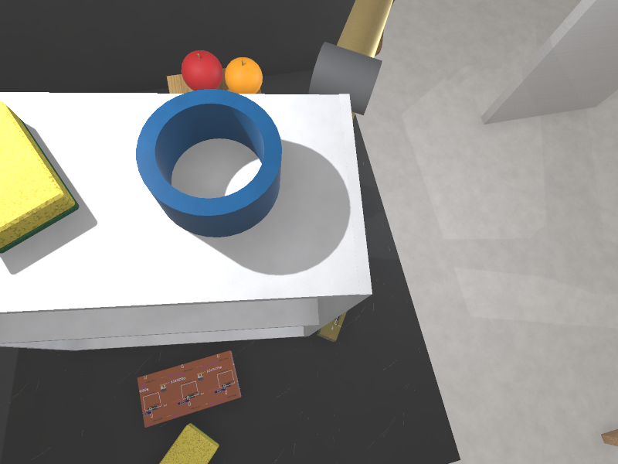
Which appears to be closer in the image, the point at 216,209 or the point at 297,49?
the point at 216,209

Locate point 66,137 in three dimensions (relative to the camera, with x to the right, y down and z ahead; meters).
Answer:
(-0.200, -0.078, 0.320)

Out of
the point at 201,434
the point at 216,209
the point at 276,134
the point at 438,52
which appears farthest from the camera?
the point at 438,52

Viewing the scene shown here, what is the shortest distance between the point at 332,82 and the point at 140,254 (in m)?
0.266

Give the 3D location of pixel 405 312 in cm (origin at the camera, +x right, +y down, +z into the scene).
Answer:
(20.9, 17.4, 84.9)

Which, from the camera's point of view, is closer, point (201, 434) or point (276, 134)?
point (276, 134)

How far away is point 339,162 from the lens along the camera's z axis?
1.106ft

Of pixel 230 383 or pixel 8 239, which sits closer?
pixel 8 239

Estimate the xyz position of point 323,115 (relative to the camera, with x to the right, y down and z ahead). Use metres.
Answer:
(0.013, -0.105, 0.350)

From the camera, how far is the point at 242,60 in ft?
2.219

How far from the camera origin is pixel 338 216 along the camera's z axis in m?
0.321

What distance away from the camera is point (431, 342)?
160.6 cm

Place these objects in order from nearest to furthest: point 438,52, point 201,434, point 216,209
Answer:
point 216,209
point 201,434
point 438,52

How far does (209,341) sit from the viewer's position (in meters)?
0.783

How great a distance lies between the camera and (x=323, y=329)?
0.780 meters

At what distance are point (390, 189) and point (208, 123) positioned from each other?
5.159ft

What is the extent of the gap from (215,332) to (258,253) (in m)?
0.540

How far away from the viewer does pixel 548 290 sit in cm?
172.6

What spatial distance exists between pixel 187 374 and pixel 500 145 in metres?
1.836

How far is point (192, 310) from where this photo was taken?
54.3 cm

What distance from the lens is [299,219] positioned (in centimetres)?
31.7

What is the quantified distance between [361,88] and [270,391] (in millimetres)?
604

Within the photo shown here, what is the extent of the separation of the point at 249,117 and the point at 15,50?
0.782 metres
